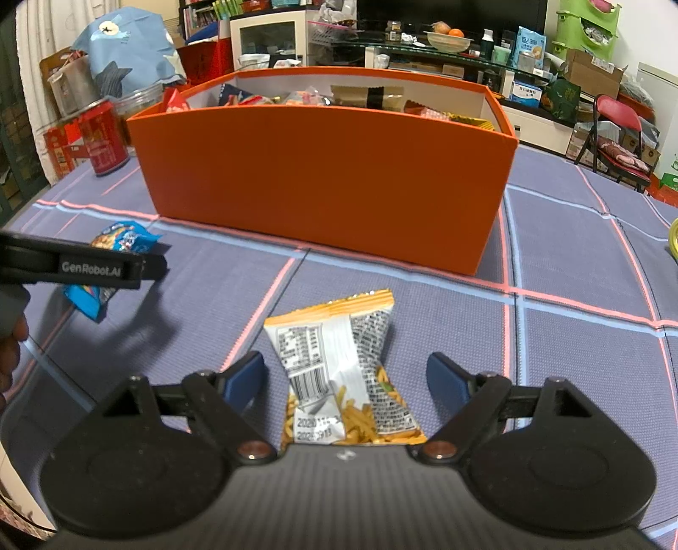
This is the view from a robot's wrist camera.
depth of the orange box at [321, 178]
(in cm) 18 centimetres
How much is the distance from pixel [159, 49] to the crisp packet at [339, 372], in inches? 64 inches
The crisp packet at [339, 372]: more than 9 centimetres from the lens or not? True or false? true
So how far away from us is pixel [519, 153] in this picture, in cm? 38 centimetres
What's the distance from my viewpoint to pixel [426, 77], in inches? 10 inches
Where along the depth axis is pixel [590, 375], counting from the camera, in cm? 15 centimetres
